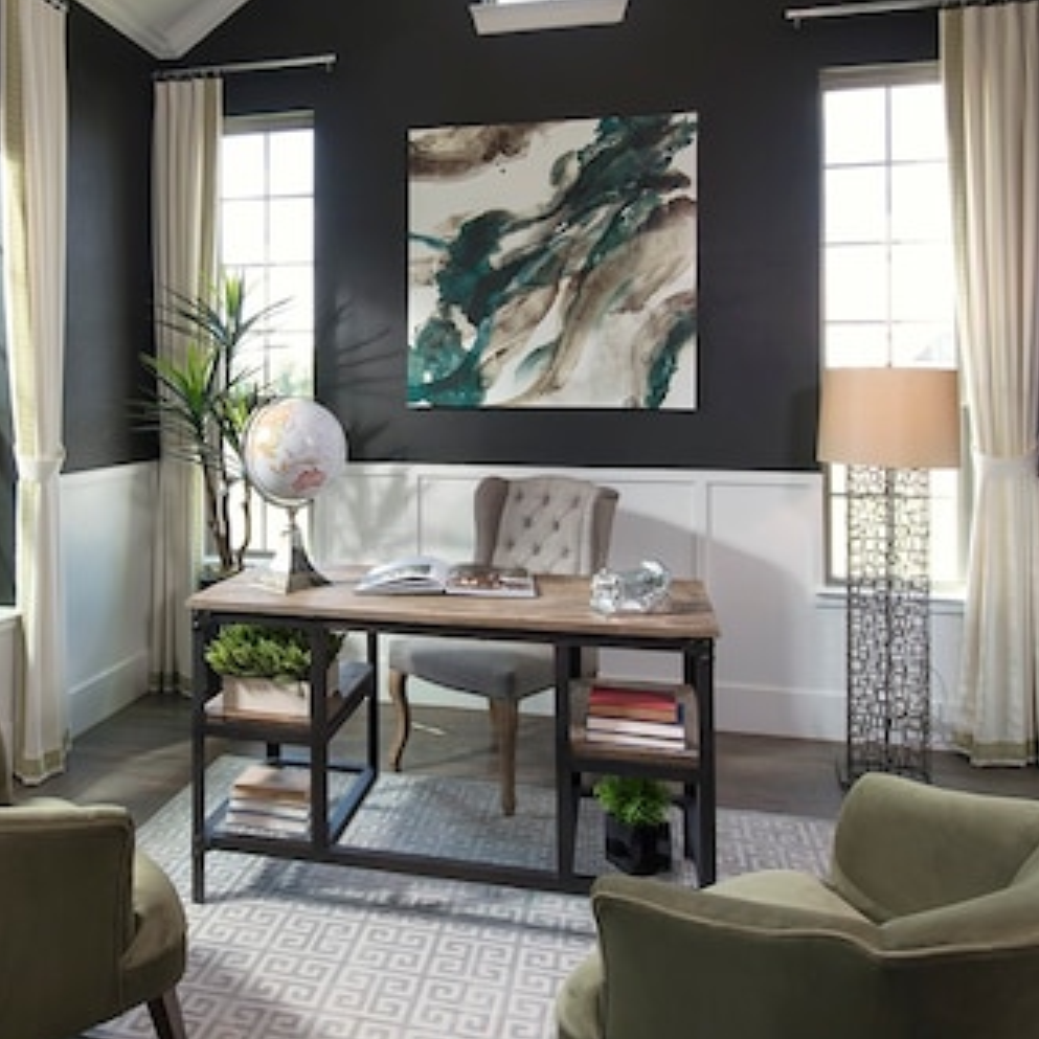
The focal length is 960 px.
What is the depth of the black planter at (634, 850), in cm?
270.8
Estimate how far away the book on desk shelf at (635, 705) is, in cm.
251.4
